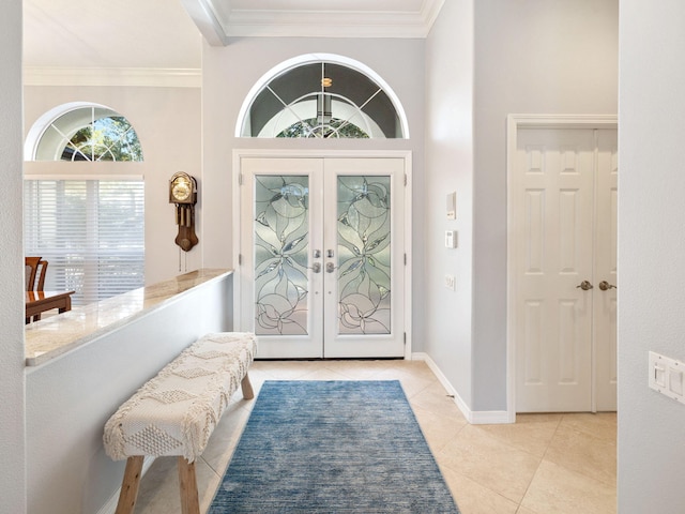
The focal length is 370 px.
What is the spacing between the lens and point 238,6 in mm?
3395

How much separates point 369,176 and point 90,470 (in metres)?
3.01

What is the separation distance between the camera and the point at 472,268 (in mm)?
2457

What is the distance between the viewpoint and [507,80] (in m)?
2.42

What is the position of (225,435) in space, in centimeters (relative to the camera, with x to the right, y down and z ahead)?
(-72, 110, 230)

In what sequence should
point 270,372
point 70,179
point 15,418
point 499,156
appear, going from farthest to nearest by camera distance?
point 70,179
point 270,372
point 499,156
point 15,418

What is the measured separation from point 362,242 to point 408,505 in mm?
2371

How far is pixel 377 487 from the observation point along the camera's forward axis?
6.00 feet

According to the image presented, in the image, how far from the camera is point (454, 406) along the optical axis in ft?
8.91

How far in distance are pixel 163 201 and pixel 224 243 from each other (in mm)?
1485

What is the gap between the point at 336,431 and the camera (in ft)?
7.72

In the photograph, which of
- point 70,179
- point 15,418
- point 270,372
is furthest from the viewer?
point 70,179

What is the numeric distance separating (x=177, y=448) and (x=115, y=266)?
12.5 feet

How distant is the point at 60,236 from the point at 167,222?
1.30 m

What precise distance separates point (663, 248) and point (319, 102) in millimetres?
3315

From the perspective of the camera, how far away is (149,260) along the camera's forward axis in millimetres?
4547

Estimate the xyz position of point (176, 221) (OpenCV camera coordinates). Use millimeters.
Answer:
(-1953, -421, 4387)

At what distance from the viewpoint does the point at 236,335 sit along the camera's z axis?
2664 mm

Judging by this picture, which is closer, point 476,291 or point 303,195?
point 476,291

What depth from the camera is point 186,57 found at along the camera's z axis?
165 inches

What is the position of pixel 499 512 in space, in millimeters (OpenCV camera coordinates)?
(704, 1146, 1678)

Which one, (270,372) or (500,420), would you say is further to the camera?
(270,372)

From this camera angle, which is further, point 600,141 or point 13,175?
point 600,141
